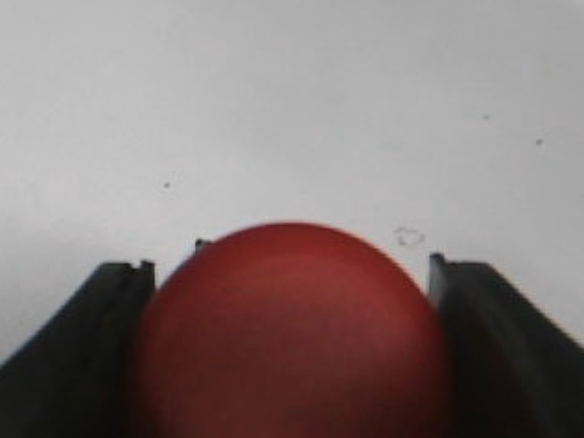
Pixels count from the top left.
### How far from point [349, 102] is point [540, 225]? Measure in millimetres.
Somewhere around 71 mm.

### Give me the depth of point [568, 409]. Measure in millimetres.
The camera is 85 mm from point [568, 409].

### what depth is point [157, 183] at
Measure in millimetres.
Depth: 253 mm.

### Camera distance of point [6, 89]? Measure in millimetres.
About 245 mm from the camera.

